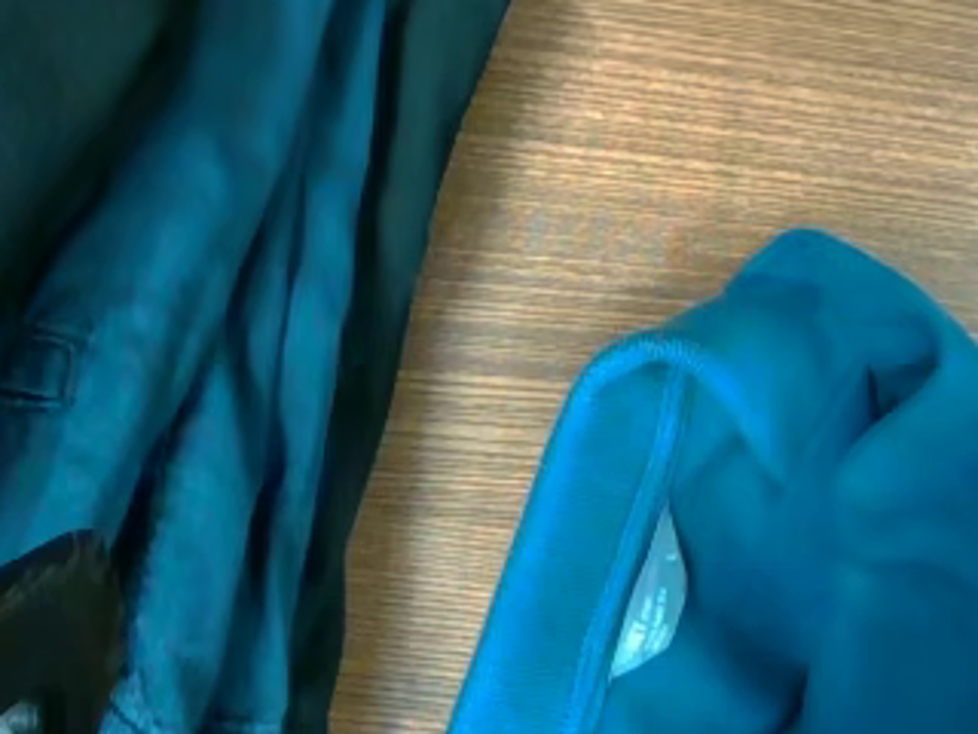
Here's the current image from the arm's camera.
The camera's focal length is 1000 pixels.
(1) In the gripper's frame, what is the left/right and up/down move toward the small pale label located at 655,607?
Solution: 0.014 m right and 0.139 m down
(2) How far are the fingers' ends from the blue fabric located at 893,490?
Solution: ~0.177 m
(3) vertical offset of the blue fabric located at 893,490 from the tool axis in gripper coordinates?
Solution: 0.098 m down
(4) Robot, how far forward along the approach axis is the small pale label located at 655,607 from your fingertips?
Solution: ~0.127 m
